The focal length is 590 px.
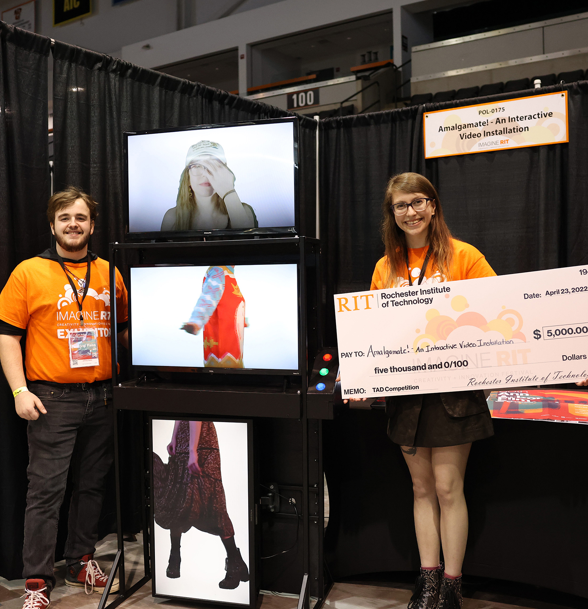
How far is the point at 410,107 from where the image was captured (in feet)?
11.0

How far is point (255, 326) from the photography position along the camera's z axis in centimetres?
218

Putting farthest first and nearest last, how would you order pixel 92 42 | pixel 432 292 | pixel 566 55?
pixel 92 42, pixel 566 55, pixel 432 292

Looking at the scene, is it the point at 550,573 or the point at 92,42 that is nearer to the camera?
the point at 550,573

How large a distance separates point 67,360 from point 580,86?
2.75 m

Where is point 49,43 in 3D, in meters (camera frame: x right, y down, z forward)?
(-1.06, -1.13, 2.54)

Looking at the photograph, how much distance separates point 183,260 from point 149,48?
8.25 meters

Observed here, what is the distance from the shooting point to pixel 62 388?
2314 mm

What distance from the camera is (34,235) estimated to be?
99.4 inches

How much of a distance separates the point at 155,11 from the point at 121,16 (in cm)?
68

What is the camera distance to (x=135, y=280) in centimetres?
228

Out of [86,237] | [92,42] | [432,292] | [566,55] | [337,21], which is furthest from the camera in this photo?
[92,42]

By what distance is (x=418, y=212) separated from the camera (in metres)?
2.02

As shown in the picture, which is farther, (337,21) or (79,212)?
(337,21)

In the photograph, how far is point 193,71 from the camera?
9889 millimetres

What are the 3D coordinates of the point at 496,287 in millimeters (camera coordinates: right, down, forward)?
(662, -57, 1960)

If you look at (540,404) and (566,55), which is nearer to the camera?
(540,404)

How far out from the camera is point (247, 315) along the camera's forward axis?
219cm

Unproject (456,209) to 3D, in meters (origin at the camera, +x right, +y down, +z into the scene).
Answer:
(0.91, -0.54, 3.35)

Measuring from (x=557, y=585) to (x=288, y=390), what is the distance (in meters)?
1.26

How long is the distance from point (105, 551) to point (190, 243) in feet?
5.43

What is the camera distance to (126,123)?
9.49ft

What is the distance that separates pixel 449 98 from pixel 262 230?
5440 mm
